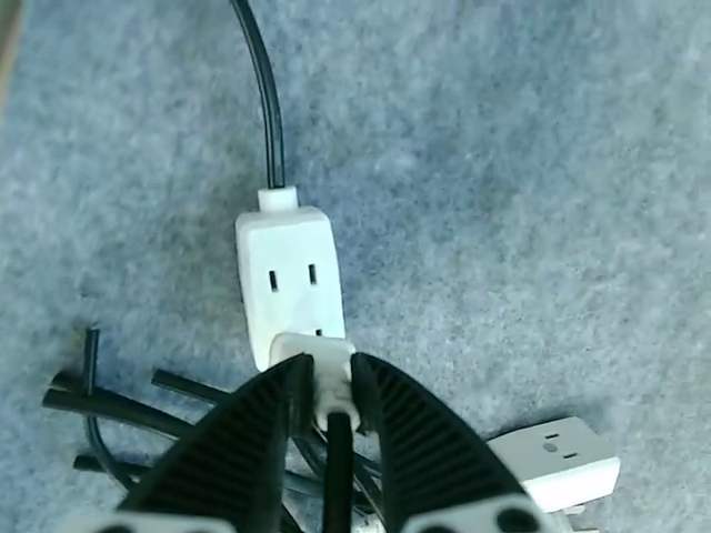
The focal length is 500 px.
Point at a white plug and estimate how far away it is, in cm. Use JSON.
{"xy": [287, 260], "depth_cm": 14.8}
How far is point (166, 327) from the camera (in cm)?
15.8
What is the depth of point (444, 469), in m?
0.088
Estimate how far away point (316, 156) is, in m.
0.157
